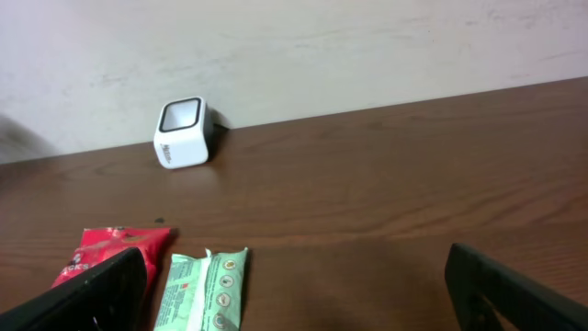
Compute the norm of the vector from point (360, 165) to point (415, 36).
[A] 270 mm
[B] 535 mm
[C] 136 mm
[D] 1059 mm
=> [A] 270 mm
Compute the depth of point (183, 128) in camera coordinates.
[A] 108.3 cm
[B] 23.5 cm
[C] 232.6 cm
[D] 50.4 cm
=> [D] 50.4 cm
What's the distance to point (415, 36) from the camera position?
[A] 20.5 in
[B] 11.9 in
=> [A] 20.5 in
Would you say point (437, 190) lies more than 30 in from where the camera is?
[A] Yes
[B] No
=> [B] No
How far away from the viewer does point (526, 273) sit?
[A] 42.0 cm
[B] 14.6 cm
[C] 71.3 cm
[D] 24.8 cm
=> [D] 24.8 cm
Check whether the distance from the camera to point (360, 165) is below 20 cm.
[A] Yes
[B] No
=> [B] No
